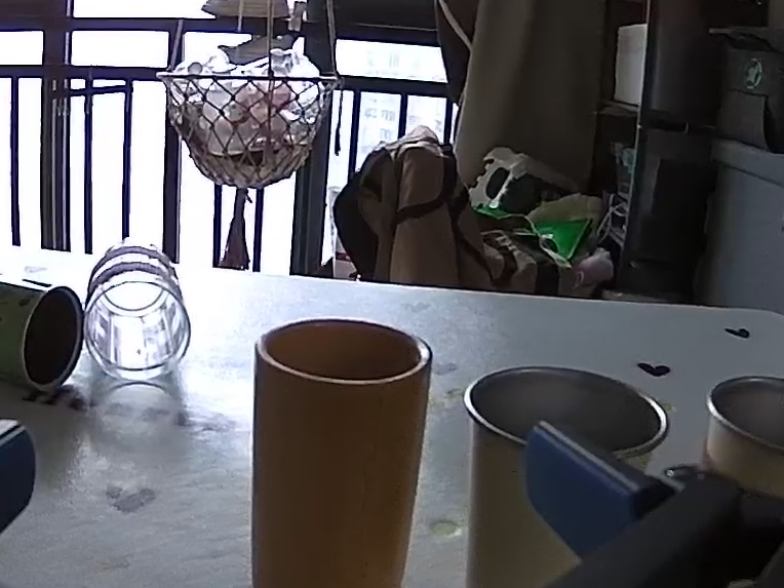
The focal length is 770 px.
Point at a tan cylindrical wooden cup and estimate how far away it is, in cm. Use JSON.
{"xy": [338, 487], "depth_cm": 28.1}
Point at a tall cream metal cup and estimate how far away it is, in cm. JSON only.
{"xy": [500, 507], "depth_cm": 27.6}
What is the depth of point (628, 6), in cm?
165.4
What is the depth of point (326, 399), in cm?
27.2
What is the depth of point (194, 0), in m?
2.28
